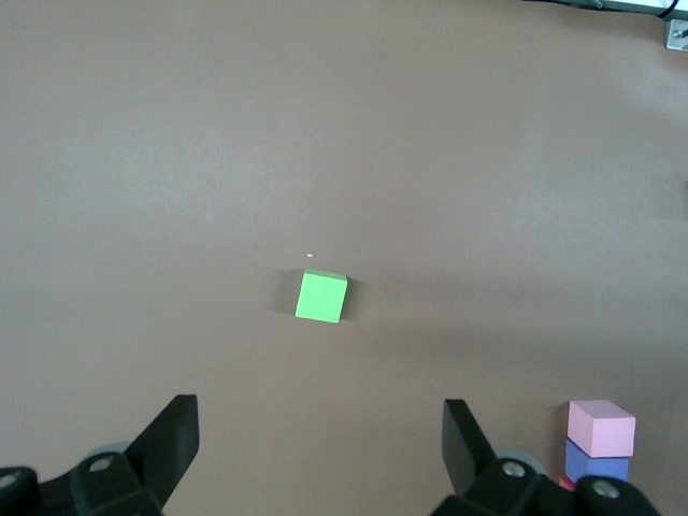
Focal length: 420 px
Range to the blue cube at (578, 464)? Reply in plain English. Roughly 630 mm.
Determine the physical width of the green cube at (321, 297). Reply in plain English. It measures about 59 mm.
